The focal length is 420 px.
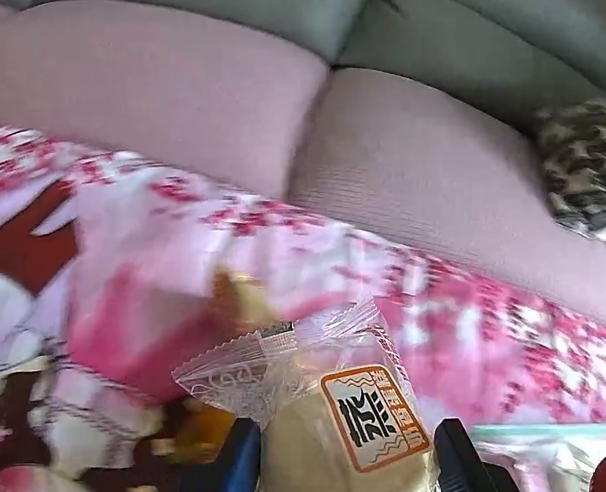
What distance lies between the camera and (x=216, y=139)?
46.0cm

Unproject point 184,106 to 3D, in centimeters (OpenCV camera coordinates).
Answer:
(-14.7, -17.6, 48.8)

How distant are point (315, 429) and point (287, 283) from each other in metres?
0.206

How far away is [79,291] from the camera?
0.825 feet

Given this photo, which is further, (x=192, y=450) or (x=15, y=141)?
(x=15, y=141)

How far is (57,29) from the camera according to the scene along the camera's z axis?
23.32 inches

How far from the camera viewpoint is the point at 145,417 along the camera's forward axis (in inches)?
8.46

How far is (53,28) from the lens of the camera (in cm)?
59.3

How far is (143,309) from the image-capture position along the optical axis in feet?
0.856

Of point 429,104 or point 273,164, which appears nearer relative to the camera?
point 273,164

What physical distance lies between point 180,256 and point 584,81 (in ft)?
3.417

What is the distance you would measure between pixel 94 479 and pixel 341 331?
0.529 feet

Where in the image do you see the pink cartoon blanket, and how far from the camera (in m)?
(3,399), 0.188 m

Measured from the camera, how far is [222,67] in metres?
0.599

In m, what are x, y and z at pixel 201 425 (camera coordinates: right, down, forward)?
(-0.060, 0.101, 0.222)

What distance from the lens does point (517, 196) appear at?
544 mm

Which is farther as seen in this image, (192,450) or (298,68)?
(298,68)

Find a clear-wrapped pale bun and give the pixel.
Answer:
(346, 467)

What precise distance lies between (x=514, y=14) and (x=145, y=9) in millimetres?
801
